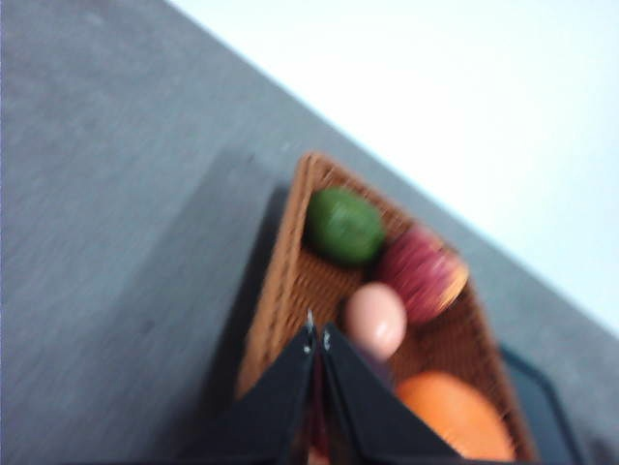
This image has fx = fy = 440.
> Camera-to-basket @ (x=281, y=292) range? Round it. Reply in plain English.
About 9 in.
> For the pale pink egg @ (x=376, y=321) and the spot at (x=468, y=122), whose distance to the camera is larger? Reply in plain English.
The spot at (x=468, y=122) is more distant.
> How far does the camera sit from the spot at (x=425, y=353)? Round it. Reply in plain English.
The spot at (x=425, y=353) sits about 14 in away.
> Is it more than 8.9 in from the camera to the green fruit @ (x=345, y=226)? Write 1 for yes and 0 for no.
1
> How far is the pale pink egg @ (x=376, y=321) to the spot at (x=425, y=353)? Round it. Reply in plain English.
approx 3 in
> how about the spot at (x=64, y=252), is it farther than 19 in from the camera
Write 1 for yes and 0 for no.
0
